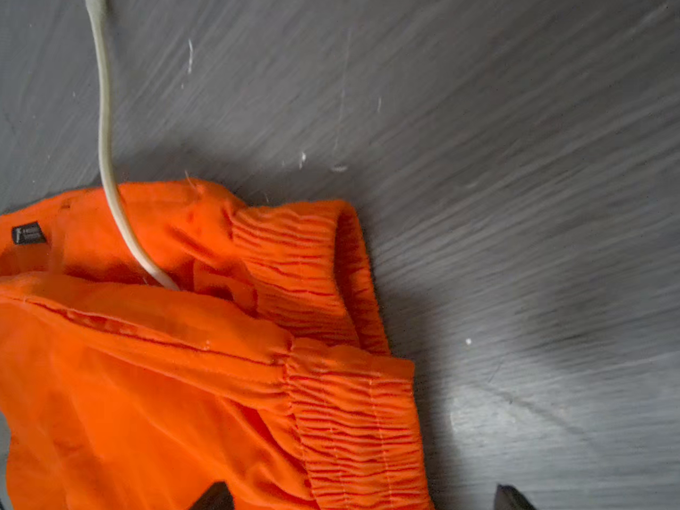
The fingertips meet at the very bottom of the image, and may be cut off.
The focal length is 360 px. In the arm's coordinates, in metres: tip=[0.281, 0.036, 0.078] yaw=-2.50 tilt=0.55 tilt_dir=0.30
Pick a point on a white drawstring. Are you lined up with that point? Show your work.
White drawstring: pixel (142, 257)
Where the gripper would land: (410, 427)
Gap right in the image ~ -0.135 m
Gap up in the image ~ 0.045 m
Image right, in the arm's axes = (cos(yaw), sin(yaw)) = (cos(-2.50), sin(-2.50)) = (-0.801, -0.598)
Image up, in the arm's axes = (-sin(yaw), cos(yaw)) = (0.598, -0.801)
Move = gap right * image right + gap up * image up = -0.135 * (-0.801, -0.598) + 0.045 * (0.598, -0.801) = (0.135, 0.045) m
Goal = tip + move = (0.281, 0.036) + (0.135, 0.045) = (0.416, 0.081) m
Length of the move = sqrt(0.135**2 + 0.045**2) = 0.142 m
Lined up (within 0.02 m)? 0.142 >= 0.02, so no
